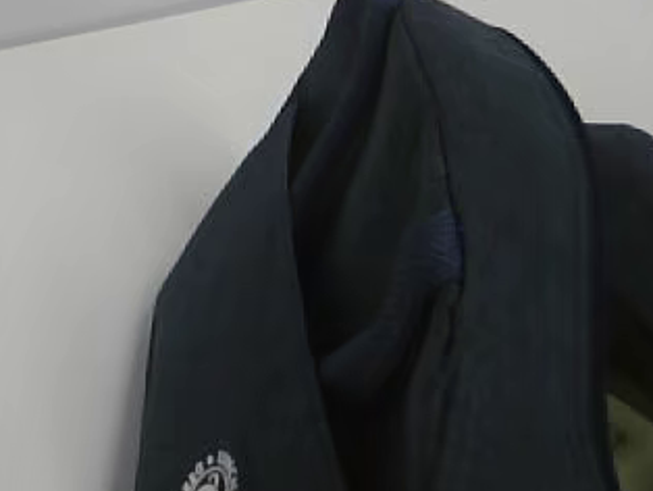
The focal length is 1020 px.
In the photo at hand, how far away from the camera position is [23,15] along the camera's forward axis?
1.823 feet

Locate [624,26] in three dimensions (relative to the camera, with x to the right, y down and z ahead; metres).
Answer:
(0.187, -0.139, 0.659)

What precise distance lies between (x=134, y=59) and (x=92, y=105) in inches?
1.76

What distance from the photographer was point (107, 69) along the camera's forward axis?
0.531 meters

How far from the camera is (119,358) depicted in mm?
419

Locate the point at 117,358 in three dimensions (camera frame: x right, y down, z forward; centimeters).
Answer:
(-8.6, 4.7, 41.8)

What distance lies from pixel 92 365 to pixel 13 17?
0.238 metres

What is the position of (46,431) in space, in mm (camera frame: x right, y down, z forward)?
(-109, 72, 393)

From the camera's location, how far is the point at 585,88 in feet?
2.025

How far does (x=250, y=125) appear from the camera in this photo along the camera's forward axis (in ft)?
1.721

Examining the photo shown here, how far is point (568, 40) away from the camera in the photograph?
0.640 m

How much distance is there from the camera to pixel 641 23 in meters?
0.662

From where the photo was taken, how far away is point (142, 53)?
54.7 cm

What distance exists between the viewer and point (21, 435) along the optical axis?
0.390 meters
